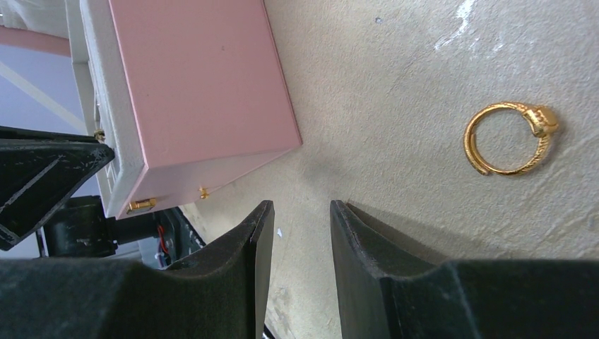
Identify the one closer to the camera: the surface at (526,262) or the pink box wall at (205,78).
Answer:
surface at (526,262)
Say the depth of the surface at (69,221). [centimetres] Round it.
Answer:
38
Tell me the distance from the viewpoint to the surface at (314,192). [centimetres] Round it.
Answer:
17
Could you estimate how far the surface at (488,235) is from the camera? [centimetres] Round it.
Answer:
10
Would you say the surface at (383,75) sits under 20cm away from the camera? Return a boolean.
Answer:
true
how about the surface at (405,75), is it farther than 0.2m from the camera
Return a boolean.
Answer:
false
